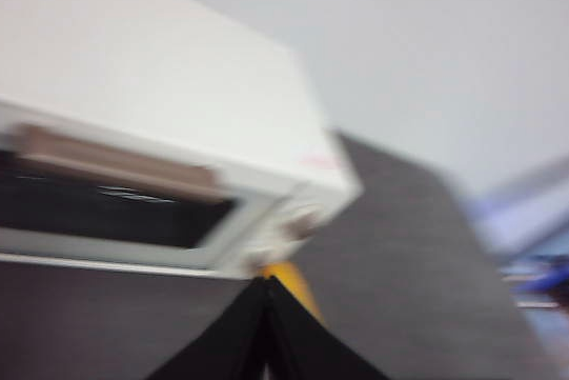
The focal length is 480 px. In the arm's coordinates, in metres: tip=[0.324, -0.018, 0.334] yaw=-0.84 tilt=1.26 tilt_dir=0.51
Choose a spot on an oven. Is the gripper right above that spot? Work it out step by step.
Oven: at (129, 100)
Where the gripper would land: below the image
Gap right in the image: about -0.038 m
Gap up in the image: about 0.213 m
Image right, in the arm's axes = (cos(yaw), sin(yaw)) = (cos(-0.84), sin(-0.84)) = (0.667, -0.745)
Image up, in the arm's axes = (-sin(yaw), cos(yaw)) = (0.745, 0.667)
Move = gap right * image right + gap up * image up = -0.038 * (0.667, -0.745) + 0.213 * (0.745, 0.667) = (0.133, 0.170) m
New position = tip + move = (0.324, -0.018) + (0.133, 0.170) = (0.457, 0.152) m
Distance to move = sqrt(0.133^2 + 0.170^2) = 0.216 m
Lined up (within 0.02 m)? 0.216 >= 0.02, so no
